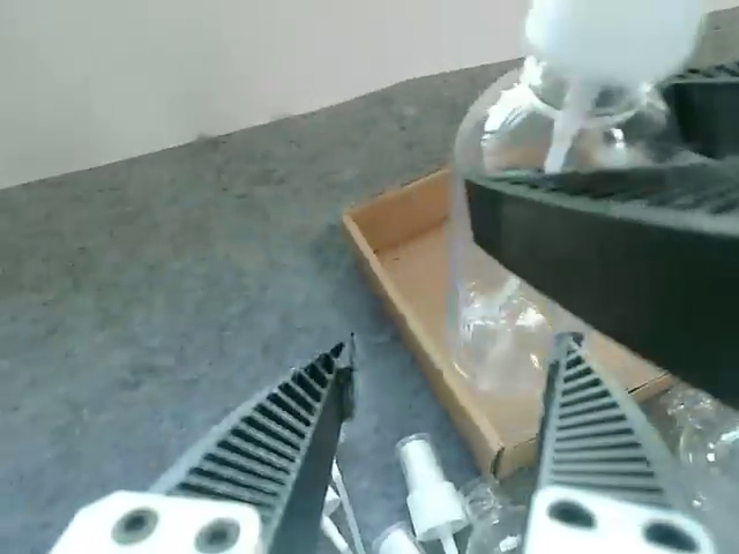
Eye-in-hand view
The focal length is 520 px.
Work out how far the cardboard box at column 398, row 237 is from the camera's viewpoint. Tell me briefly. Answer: Its depth is about 0.322 m.
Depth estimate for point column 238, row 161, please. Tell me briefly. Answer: 0.397 m, roughly.
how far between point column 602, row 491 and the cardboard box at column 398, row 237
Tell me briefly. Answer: Around 0.250 m, point to point.
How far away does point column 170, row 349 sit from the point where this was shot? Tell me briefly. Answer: Roughly 0.301 m.
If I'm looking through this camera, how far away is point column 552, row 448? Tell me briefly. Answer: I'd estimate 0.088 m.
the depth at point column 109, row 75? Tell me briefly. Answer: I'd estimate 0.369 m.
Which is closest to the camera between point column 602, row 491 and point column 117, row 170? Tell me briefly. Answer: Looks like point column 602, row 491.
